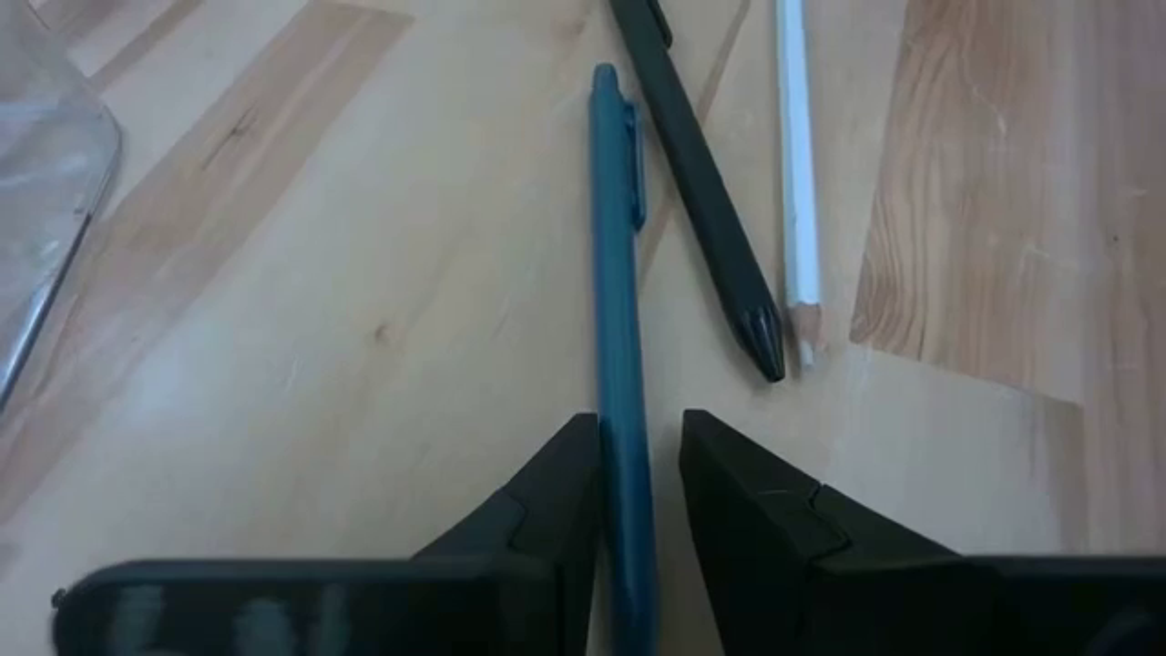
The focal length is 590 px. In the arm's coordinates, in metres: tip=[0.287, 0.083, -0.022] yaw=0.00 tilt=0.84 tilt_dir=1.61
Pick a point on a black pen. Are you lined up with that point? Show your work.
Black pen: pixel (742, 290)
Where the gripper would land, going straight down: (640, 431)
Error right in the image ≈ 0.021 m
Error up in the image ≈ 0.029 m
Image right, in the arm's axes = (cos(yaw), sin(yaw)) = (cos(0.00), sin(0.00)) = (1.000, 0.000)
Image up, in the arm's axes = (-sin(yaw), cos(yaw)) = (0.000, 1.000)
Move = error right × image right + error up × image up = 0.021 × (1.000, 0.000) + 0.029 × (0.000, 1.000) = (0.021, 0.029) m
Goal = tip + move = (0.287, 0.083) + (0.021, 0.029) = (0.308, 0.112) m
Length of the move = √(0.021² + 0.029²) = 0.036 m
Lined up (within 0.02 m)? 0.036 ≥ 0.02, so no
